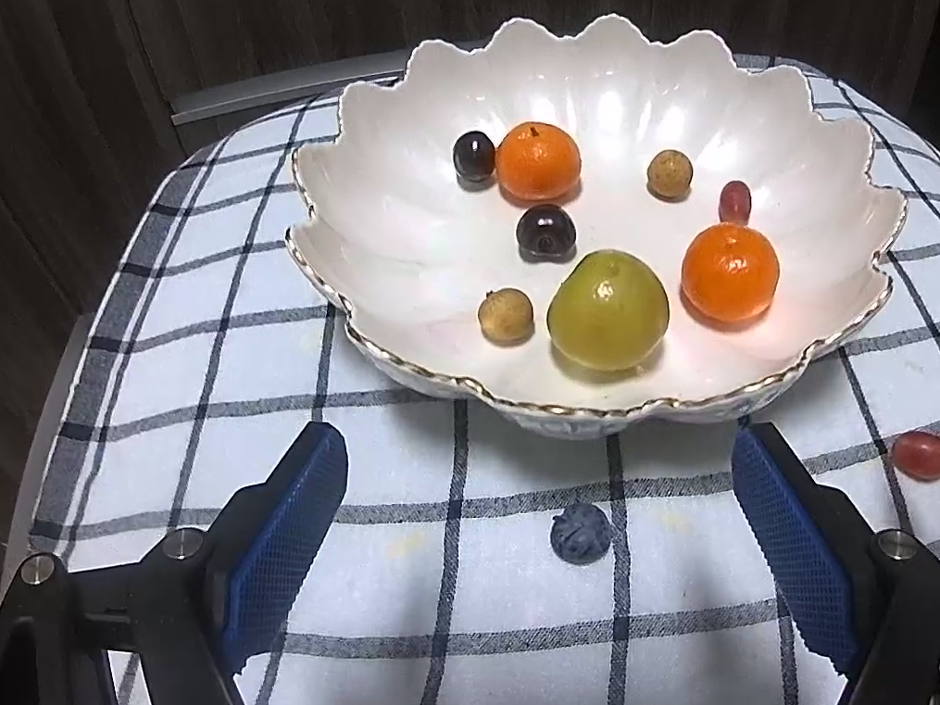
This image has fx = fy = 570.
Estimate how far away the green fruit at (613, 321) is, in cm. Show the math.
Physical size ≈ 4.4 cm
Edge pixels: (560, 286), (656, 350)
Apparent size = √((656 − 560)² + (350 − 286)²) = 115 px
Depth = focal length × physical size / apparent size = 570 × 4.4 / 115 = 21.8 cm
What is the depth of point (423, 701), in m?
0.149
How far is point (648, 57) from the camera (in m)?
0.344
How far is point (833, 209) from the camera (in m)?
0.259
